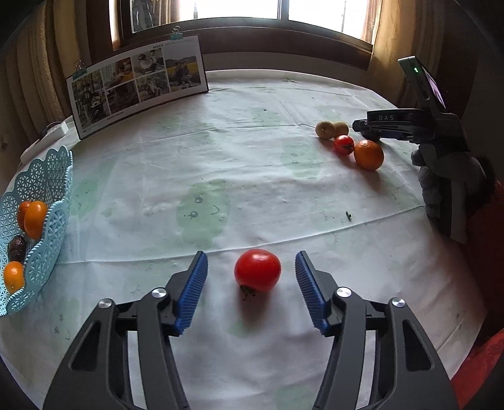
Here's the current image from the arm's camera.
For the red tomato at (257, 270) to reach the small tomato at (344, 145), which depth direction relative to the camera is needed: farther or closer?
farther
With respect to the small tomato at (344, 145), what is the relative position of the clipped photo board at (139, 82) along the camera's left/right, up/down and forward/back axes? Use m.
0.333 left, then 0.169 up, then 0.067 forward
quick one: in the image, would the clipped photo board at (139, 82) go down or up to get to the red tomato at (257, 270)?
down
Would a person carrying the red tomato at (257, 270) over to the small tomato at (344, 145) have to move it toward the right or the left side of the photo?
right
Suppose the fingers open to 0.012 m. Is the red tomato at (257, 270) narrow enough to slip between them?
no
